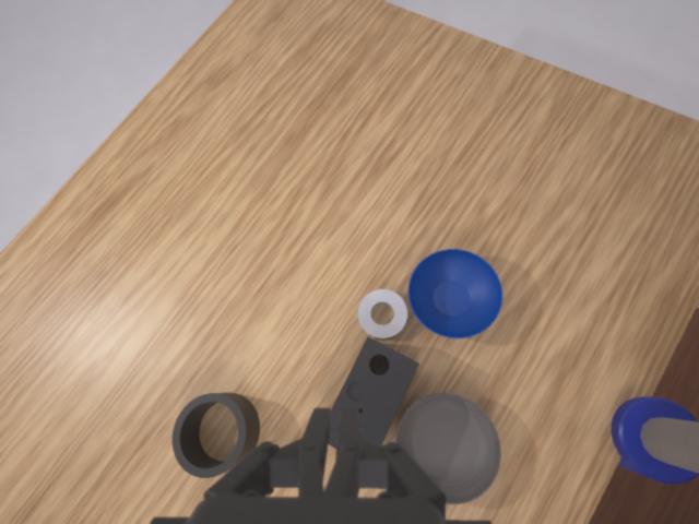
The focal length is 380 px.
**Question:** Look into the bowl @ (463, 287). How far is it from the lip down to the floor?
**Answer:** 1.4 inches.

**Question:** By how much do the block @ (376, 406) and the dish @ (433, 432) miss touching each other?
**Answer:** 0.3 inches.

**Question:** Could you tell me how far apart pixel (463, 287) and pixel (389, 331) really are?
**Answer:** 4.8 inches.

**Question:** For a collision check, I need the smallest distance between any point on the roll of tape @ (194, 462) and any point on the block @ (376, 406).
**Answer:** 3.6 inches.

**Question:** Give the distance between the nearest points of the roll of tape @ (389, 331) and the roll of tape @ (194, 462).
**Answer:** 7.2 inches.

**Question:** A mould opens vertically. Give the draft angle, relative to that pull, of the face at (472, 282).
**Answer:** 55°.

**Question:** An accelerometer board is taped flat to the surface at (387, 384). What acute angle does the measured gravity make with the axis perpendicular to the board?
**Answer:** 0°.

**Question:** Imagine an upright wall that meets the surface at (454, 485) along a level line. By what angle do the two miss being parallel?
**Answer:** 54°.

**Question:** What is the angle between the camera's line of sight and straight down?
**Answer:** 20°.

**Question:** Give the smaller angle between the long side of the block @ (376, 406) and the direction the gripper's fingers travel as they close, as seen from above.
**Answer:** 62°.

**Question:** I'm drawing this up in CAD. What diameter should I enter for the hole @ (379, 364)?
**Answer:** 1.0 inches.

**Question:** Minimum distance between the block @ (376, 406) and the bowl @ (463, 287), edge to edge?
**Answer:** 1.7 inches.

